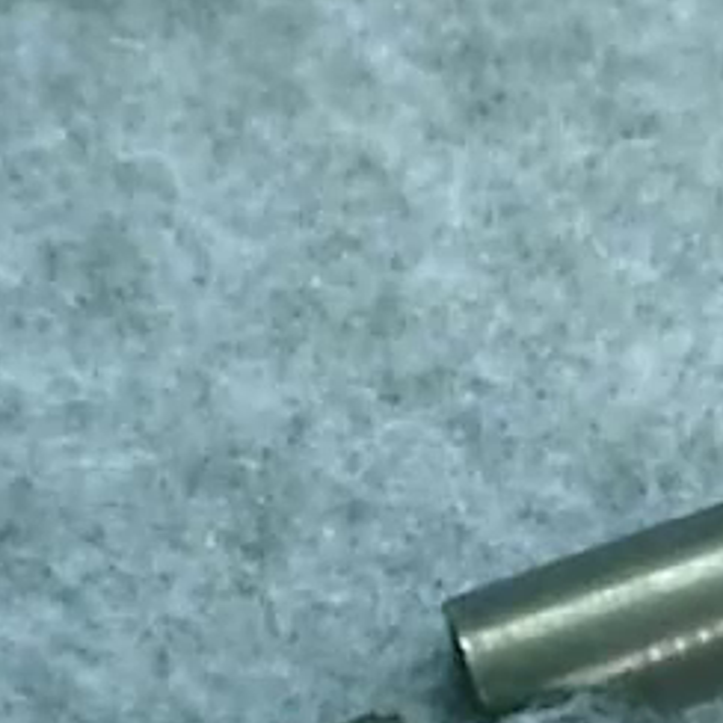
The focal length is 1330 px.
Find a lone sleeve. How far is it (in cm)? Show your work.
Position in the image: (641, 605)
Endpoints: (612, 543), (671, 708)
Span in pixels = √((671 − 612)² + (708 − 543)²) = 175 px
Real span ≈ 1.7 cm
Distance = focal length × real span / span in pixels = 1330 × 1.7 / 175 = 12.9 cm
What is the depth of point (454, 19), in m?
0.146
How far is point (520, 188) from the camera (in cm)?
14.4
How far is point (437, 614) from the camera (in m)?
0.137
